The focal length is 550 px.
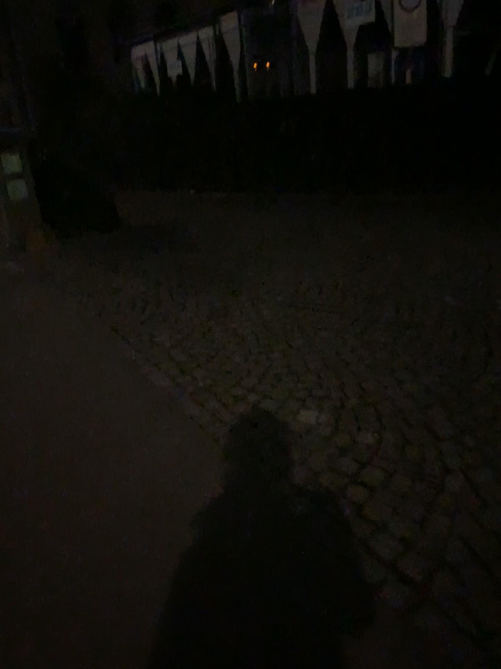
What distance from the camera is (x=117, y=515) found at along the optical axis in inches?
75.7

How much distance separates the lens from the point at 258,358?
2922 mm

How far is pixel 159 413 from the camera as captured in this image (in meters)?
2.48

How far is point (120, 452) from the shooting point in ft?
7.34

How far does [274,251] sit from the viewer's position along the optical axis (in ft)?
15.9

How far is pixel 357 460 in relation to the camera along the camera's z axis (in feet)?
6.94

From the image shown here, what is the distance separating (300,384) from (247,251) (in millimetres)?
2442

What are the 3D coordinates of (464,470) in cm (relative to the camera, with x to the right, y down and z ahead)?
(78, 52, 201)

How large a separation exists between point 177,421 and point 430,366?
1266mm

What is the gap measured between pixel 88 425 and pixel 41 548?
68 centimetres

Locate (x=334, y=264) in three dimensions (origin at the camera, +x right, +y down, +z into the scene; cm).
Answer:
(67, -50, 441)

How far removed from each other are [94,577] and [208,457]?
63cm

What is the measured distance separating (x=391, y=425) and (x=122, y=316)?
77.1 inches

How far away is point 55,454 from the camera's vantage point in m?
2.27

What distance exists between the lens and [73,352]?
3.12 meters

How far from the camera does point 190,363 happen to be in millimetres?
2908

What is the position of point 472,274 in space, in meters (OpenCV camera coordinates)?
(1.59, -0.37, 3.94)

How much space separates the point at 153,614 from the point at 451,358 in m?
1.90
